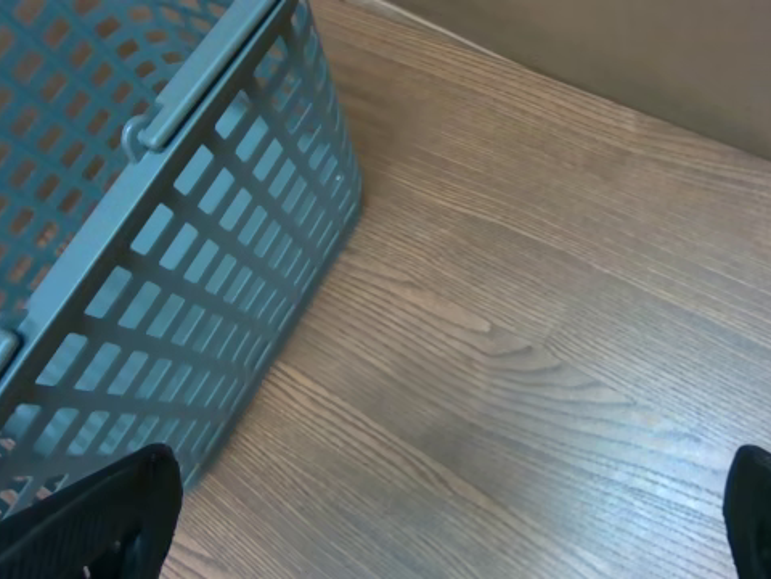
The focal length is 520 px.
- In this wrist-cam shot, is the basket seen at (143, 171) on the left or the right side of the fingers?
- left
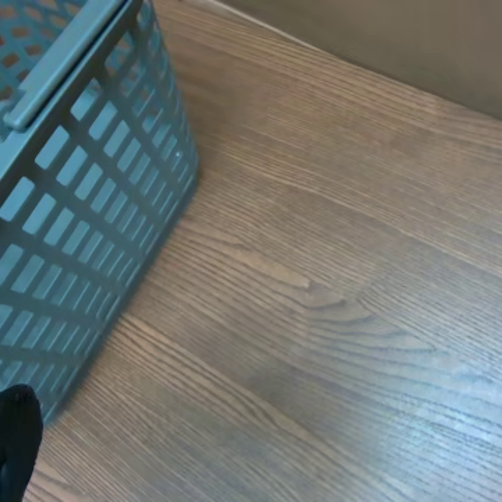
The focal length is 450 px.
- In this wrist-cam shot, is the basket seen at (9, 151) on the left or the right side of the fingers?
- left
